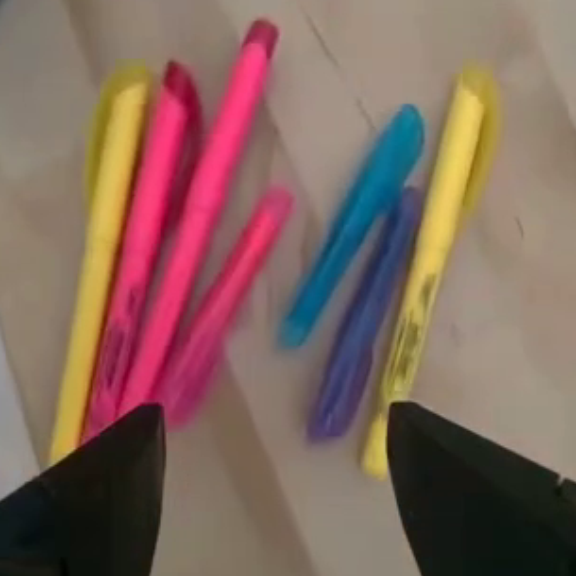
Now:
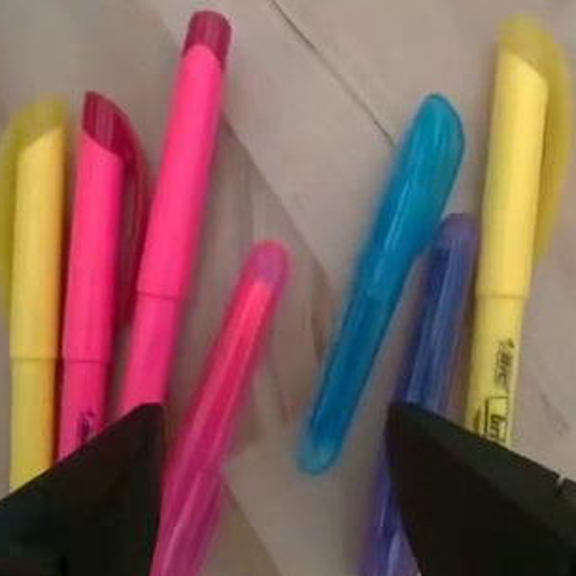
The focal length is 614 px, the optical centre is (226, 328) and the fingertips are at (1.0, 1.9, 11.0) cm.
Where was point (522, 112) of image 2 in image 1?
[465, 126]
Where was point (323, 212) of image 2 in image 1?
[320, 171]
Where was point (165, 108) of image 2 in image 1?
[223, 81]
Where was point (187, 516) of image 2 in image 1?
[196, 369]
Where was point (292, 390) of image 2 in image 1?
[281, 292]
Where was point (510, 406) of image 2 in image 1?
[427, 319]
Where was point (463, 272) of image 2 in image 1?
[410, 227]
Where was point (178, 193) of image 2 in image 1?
[224, 142]
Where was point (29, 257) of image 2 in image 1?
[111, 170]
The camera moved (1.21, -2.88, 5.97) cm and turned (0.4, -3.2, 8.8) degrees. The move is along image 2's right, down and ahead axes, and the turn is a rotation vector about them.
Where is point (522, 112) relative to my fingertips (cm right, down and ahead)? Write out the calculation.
Same point in image 1: (465, 126)
Lens distortion: small
With the camera's turn undone = (465, 126) rotated by (-0.4, 3.2, -8.8) degrees = (470, 89)
Parallax in x = 470 - 522 = -52 px
Pixels from centre = 470 - 226 = 244 px
Depth = (focal length × move right - pixels from centre × move ahead) / parallax = (614 × 1.21 - 244 × 5.97) / (-52) = (742.94 - 1456.68) / (-52) = -713.74 / (-52) = 13.7 cm
Right of the camera = (x - centre x) × depth / focal length = (522 - 226) × 13.7 / 614 = 6.6 cm
Down from the camera = (y - centre y) × depth / focal length = (112 - 328) × 13.7 / 614 = -4.8 cm
Offset = (right, down, depth) - fingertips = (6.6, -4.8, 13.7) - (1.0, 1.9, 11.0) = (5.6, -6.7, 2.7) cm
If I closed now, would that point be between the fingertips? no
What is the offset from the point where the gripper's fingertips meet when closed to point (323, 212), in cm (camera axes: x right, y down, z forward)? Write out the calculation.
Same point in image 1: (320, 171)
Lens distortion: small
With the camera's turn undone = (320, 171) rotated by (-0.4, 3.2, -8.8) degrees = (330, 159)
Parallax in y = 159 - 212 = -53 px
Pixels from centre = 159 - 328 = -169 px
Depth = (focal length × move down - pixels from centre × move ahead) / parallax = (614 × (-2.88) - (-169) × 5.97) / (-53) = (-1768.32 - (-1008.93)) / (-53) = -759.39 / (-53) = 14.3 cm
Right of the camera = (x - centre x) × depth / focal length = (323 - 226) × 14.3 / 614 = 2.3 cm
Down from the camera = (y - centre y) × depth / focal length = (212 - 328) × 14.3 / 614 = -2.7 cm
Offset = (right, down, depth) - fingertips = (2.3, -2.7, 14.3) - (1.0, 1.9, 11.0) = (1.3, -4.6, 3.3) cm
If I closed now, would that point be between the fingertips? no
